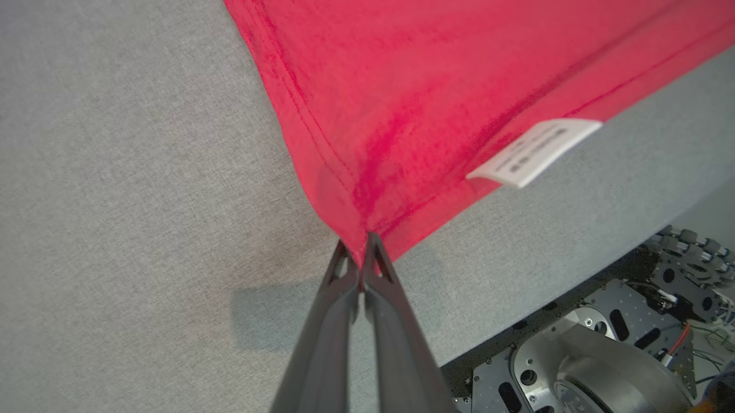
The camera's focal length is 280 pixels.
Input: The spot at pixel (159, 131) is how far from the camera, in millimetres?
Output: 176 mm.
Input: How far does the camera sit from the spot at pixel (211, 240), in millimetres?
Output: 179 mm.
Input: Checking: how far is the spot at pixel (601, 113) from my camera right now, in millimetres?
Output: 186 mm.
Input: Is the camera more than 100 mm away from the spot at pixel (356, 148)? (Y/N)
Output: Y.
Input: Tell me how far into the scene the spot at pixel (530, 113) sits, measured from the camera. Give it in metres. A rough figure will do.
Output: 0.18 m.
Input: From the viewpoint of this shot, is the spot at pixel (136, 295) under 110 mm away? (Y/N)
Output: N.
